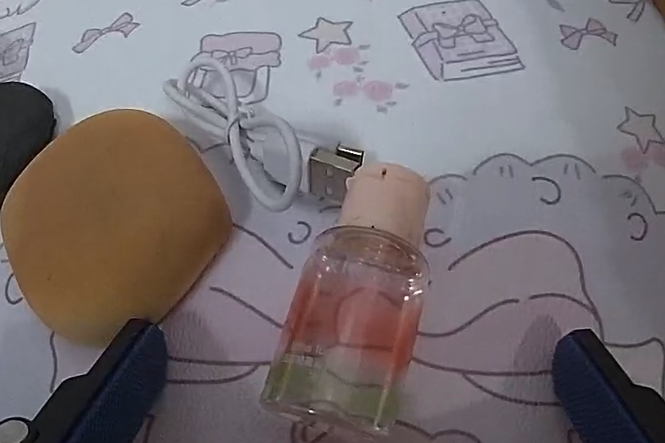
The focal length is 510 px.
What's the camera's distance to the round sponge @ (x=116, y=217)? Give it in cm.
11.6 centimetres

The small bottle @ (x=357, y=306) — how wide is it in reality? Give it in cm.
2.8 centimetres

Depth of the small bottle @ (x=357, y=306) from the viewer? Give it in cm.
10.5 centimetres

